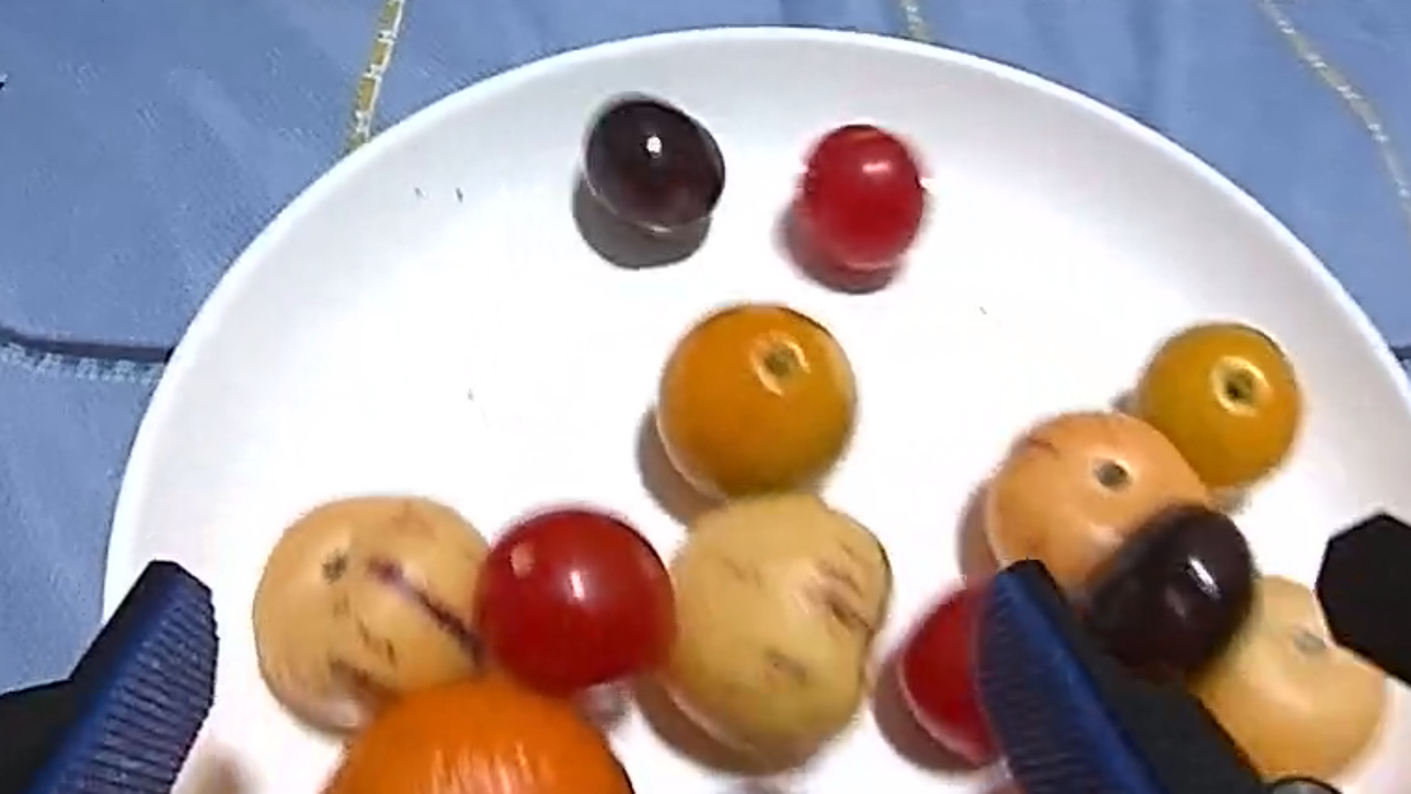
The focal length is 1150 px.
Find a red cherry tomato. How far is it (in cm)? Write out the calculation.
Location: (573, 597)
Edges: (477, 618), (669, 580)
Size in pixels = sqrt((669 - 477)^2 + (618 - 580)^2) = 196 px
Actual size ≈ 2.8 cm
Distance from the camera = focal length * actual size / size in pixels = 1150 * 2.8 / 196 = 16.4 cm
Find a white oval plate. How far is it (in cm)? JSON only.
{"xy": [428, 328], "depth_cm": 23.5}
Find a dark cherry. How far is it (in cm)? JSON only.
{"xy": [1172, 597], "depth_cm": 14.9}
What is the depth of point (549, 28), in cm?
32.4
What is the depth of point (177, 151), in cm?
28.6
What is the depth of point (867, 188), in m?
0.24
